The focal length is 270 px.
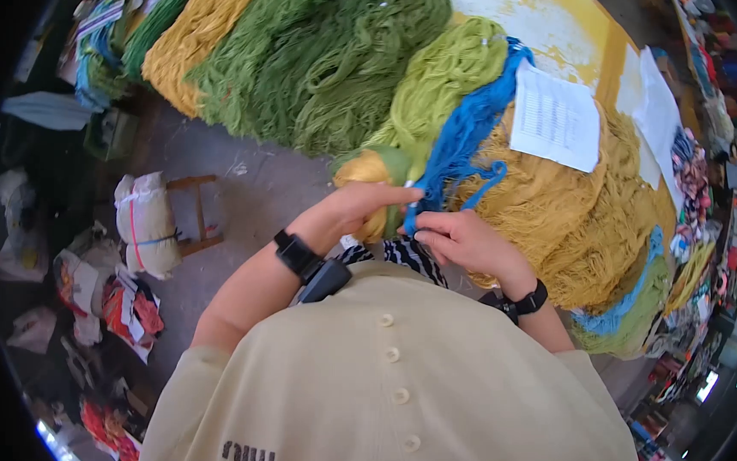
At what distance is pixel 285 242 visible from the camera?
0.302 m

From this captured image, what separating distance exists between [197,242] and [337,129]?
0.936 meters

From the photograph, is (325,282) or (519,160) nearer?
(325,282)

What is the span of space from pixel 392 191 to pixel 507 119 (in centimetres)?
37.1

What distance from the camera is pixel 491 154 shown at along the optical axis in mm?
486

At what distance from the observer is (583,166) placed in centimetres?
39.5

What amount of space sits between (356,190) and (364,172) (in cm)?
2.9

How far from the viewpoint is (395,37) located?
420mm

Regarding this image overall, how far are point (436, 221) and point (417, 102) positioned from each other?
0.978 ft

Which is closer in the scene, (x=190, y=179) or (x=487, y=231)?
(x=487, y=231)

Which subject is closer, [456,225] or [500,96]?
[456,225]

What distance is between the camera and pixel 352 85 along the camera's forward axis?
457 millimetres

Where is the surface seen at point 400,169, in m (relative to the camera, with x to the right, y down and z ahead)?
(0.041, -0.079, 0.334)

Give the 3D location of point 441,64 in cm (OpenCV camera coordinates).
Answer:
(15.1, -35.6, 47.2)

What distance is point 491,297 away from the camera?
30.2 centimetres

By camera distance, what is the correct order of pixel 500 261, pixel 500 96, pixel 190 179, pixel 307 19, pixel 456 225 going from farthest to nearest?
pixel 190 179, pixel 500 96, pixel 307 19, pixel 456 225, pixel 500 261

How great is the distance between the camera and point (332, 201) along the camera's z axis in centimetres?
30.9

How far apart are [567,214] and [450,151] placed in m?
0.306

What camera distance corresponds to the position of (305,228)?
30.8 cm

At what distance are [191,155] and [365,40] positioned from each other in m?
1.153

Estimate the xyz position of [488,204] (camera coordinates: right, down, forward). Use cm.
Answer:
(24.5, -5.4, 49.9)

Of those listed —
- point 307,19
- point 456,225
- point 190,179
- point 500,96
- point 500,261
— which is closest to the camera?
point 500,261

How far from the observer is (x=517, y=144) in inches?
17.78
